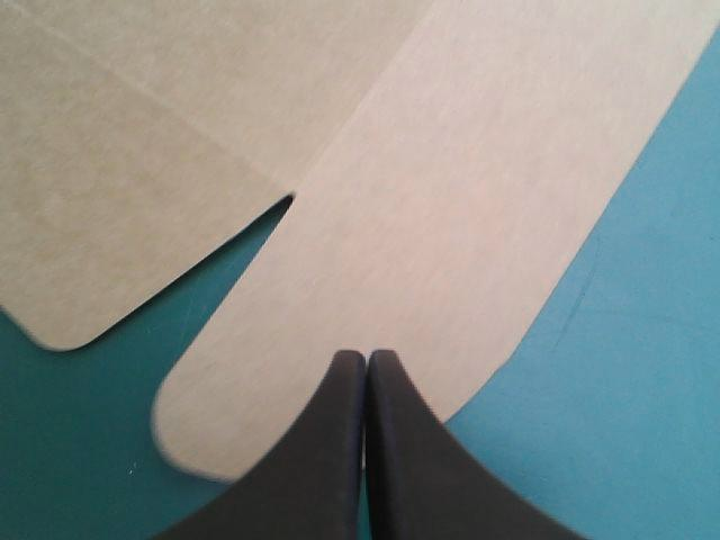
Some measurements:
**Say whether the narrow notch located at [287, 205] is located less than 100 millimeters from the camera that shot this. Reply YES or NO.**
NO.

**Say whether the surface at [569, 105] is located less than 360 millimeters from the camera that shot this. Reply YES or NO.**
YES.

**Say whether the surface at [204, 246] is located less than 480 millimeters from the camera that shot this. Reply YES or NO.**
YES.

**Say whether the surface at [160, 277] is located less than 100 millimeters from the camera that shot this. Reply YES or NO.**
NO.

**Say whether the surface at [656, 86] is located less than 400 millimeters from the camera that shot this. Reply YES or NO.**
YES.

